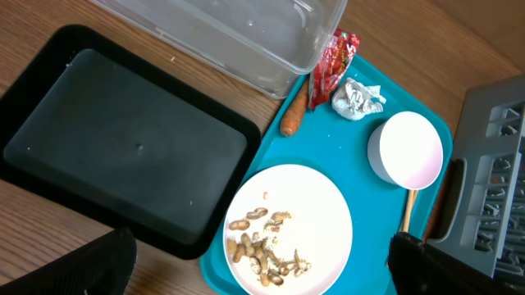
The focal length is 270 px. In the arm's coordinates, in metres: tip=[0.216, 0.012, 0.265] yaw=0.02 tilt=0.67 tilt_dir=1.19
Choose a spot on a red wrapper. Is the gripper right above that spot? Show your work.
Red wrapper: pixel (326, 74)
Going straight down, the gripper lands at: (200, 203)
Offset right in the picture ≈ 0.175 m
Offset up in the picture ≈ 0.192 m
Picture right, in the arm's axes = (cos(yaw), sin(yaw)) = (cos(0.02), sin(0.02)) = (1.000, 0.020)
Picture up, in the arm's axes = (-sin(yaw), cos(yaw)) = (-0.020, 1.000)
Move = offset right × picture right + offset up × picture up = 0.175 × (1.000, 0.020) + 0.192 × (-0.020, 1.000) = (0.171, 0.196) m
New position = tip + move = (0.216, 0.012) + (0.171, 0.196) = (0.387, 0.208) m
Length of the move = √(0.171² + 0.196²) = 0.260 m
Lined up (within 0.02 m)? 0.260 ≥ 0.02, so no
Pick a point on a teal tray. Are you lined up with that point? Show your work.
Teal tray: pixel (325, 147)
Going straight down, the gripper lands at: (200, 203)
Offset right in the picture ≈ 0.184 m
Offset up in the picture ≈ 0.083 m
Picture right, in the arm's axes = (cos(yaw), sin(yaw)) = (cos(0.02), sin(0.02)) = (1.000, 0.020)
Picture up, in the arm's axes = (-sin(yaw), cos(yaw)) = (-0.020, 1.000)
Move = offset right × picture right + offset up × picture up = 0.184 × (1.000, 0.020) + 0.083 × (-0.020, 1.000) = (0.182, 0.087) m
New position = tip + move = (0.216, 0.012) + (0.182, 0.087) = (0.398, 0.099) m
Length of the move = √(0.182² + 0.087²) = 0.202 m
Lined up (within 0.02 m)? 0.202 ≥ 0.02, so no
